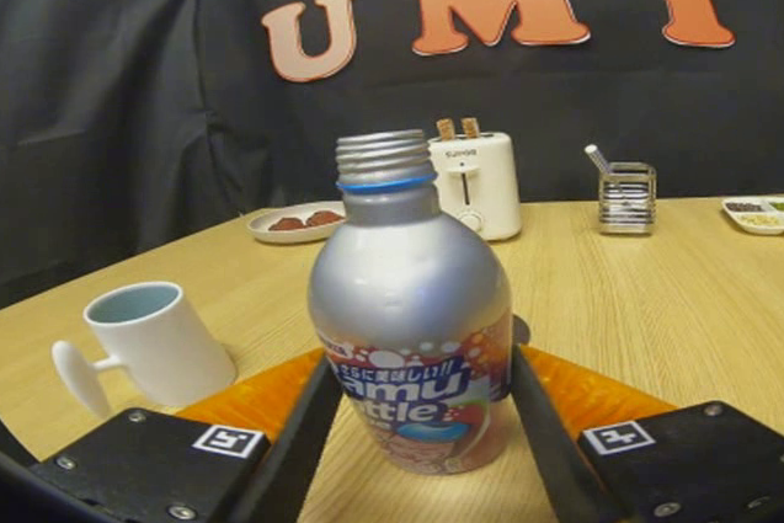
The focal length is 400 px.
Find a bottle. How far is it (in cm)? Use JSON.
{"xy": [411, 309], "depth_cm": 10.4}
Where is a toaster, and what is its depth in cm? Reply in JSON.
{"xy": [478, 182], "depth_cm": 52.0}
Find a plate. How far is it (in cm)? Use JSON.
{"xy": [267, 235], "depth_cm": 62.0}
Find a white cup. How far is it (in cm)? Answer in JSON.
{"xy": [156, 343], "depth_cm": 19.9}
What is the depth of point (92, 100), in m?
0.689
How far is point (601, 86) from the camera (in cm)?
69.1
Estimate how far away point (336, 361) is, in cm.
11.9
